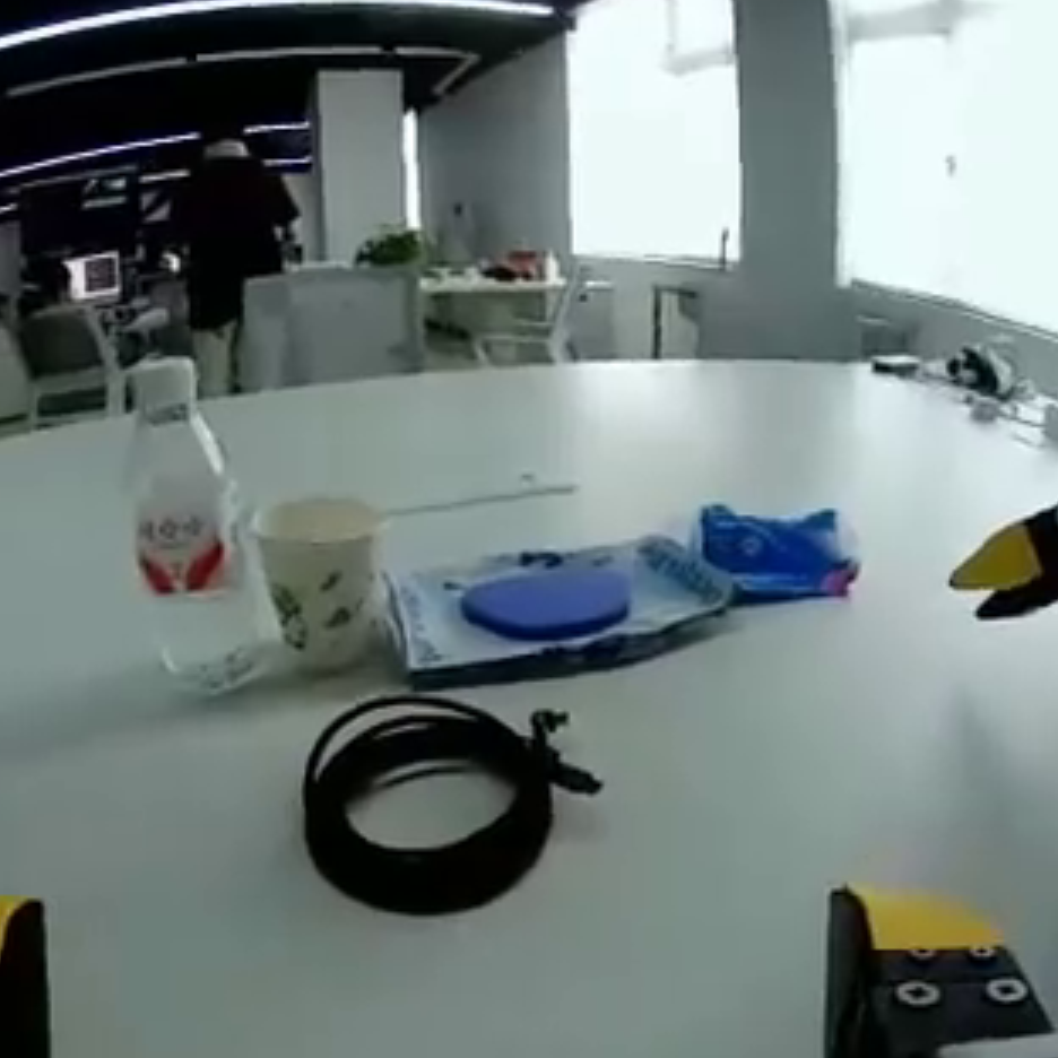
1. Horizontally in the photo, is the path from the bottle located at (181, 523) to the blue disc located at (540, 608) to the right or to the left?
right
2. Toward which side of the image, left or right, must the paper cup located at (320, 584) move to be horizontally centred?
right
3. in the image, relative to the paper cup located at (320, 584), is the blue packet located at (778, 551) left or right?
right
4. Is the paper cup located at (320, 584) narrower than 3 cm or not?
no
